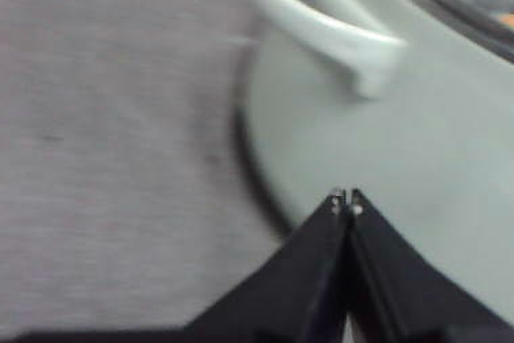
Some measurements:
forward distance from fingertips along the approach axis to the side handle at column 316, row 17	9.1 centimeters
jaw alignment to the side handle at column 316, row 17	1.0 centimeters left, 2.0 centimeters up
